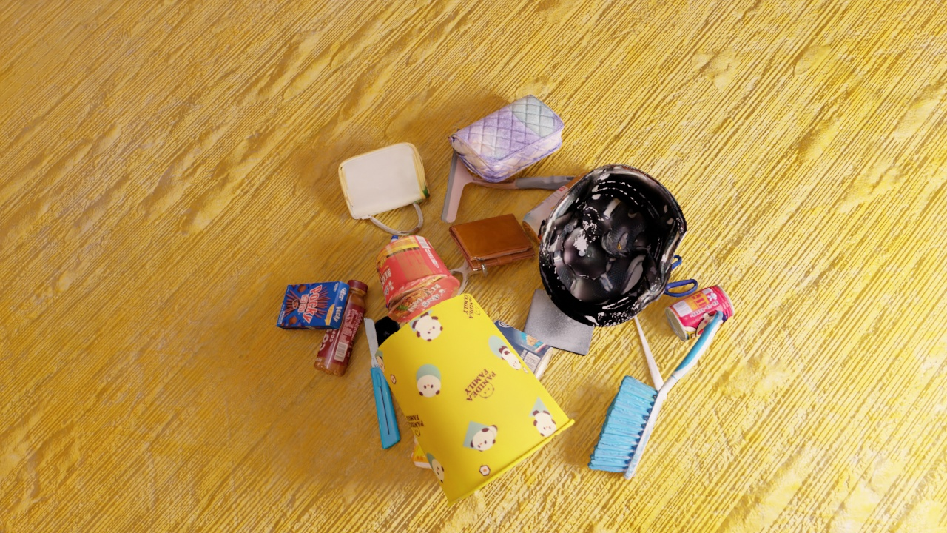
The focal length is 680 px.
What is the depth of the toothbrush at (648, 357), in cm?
115.5
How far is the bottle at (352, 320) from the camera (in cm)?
124.8
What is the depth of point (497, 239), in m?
1.21
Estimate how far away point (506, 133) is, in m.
1.25
